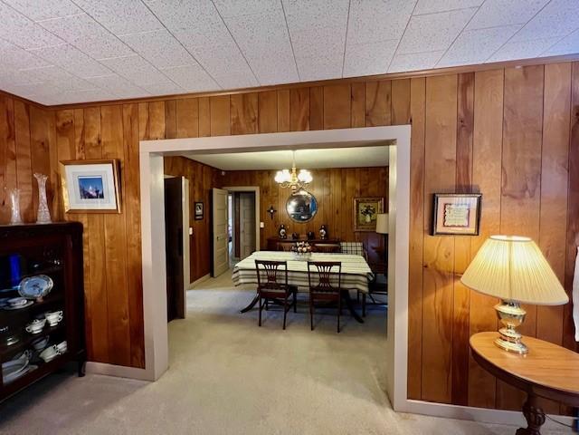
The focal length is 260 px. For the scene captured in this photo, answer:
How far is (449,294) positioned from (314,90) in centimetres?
175

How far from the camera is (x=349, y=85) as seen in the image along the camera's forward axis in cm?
183

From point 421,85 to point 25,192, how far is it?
3.17m

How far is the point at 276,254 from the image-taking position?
4.18 metres

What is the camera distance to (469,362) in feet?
5.86

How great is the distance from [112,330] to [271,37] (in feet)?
8.55

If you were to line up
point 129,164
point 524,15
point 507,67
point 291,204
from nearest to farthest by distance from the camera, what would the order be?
point 524,15 < point 507,67 < point 129,164 < point 291,204

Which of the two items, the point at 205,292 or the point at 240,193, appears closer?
the point at 205,292

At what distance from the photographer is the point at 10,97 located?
1.98 m

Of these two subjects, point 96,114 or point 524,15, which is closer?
point 524,15

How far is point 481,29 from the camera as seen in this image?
132 centimetres

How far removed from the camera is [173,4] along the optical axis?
1.13 metres

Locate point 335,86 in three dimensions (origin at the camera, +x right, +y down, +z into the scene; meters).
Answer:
(0.33, -0.95, 1.85)

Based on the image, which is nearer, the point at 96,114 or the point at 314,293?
the point at 96,114

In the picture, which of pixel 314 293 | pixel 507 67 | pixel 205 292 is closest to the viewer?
pixel 507 67

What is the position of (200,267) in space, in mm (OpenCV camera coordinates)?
(-1766, 995, 5059)

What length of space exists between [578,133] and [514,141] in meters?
0.36

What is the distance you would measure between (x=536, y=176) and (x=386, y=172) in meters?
4.05

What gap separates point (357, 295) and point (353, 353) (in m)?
1.50

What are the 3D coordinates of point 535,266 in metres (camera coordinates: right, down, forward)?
(1.31, 0.26, 1.36)

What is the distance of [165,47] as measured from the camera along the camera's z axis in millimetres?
1441

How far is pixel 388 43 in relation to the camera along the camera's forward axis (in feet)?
4.69

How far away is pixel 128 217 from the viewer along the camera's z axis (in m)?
2.18
